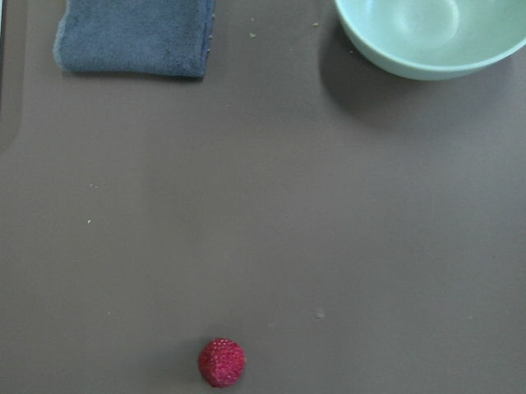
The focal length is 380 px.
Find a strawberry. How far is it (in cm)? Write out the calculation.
Pixel: (222, 359)
Edges: (205, 346), (238, 378)
Apparent span = √((238 − 205)² + (378 − 346)²) = 46 px
Real span ≈ 3.0 cm
Distance from the camera = focal length × real span ÷ apparent span = 380 × 3.0 ÷ 46 = 24.8 cm
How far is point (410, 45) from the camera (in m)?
0.279
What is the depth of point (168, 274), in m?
0.287
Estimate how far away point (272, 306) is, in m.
0.275
